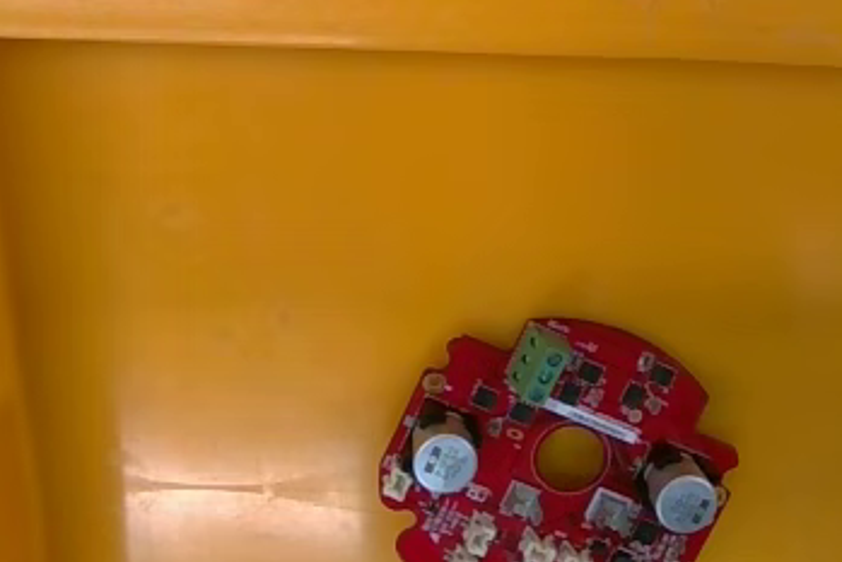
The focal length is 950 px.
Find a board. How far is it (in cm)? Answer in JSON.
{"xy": [558, 476], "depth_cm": 25.7}
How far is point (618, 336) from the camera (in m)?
0.25
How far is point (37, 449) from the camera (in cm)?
26.1
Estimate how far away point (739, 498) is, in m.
0.27
